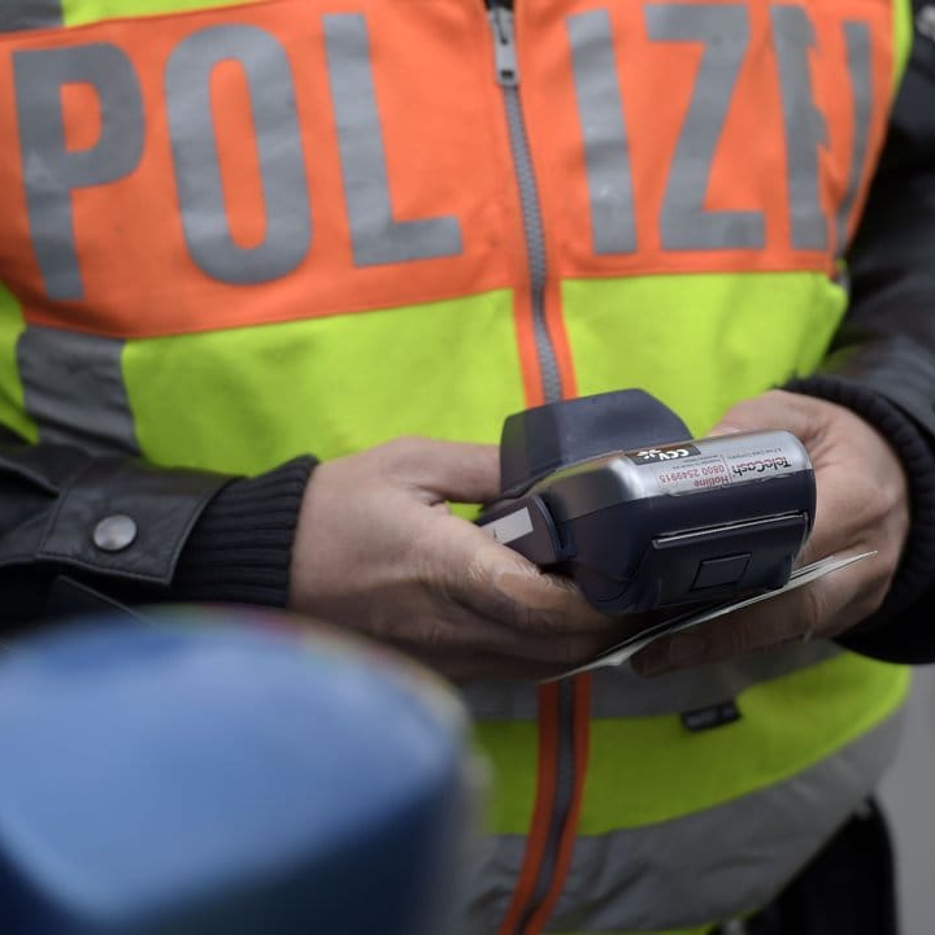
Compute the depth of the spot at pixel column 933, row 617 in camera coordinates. 110.7 cm
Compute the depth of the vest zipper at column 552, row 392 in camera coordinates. 102.4 cm
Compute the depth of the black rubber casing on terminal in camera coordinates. 89.2 cm
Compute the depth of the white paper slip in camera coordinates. 94.0 cm
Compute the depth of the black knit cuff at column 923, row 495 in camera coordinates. 106.4 cm
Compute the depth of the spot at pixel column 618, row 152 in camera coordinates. 103.7 cm
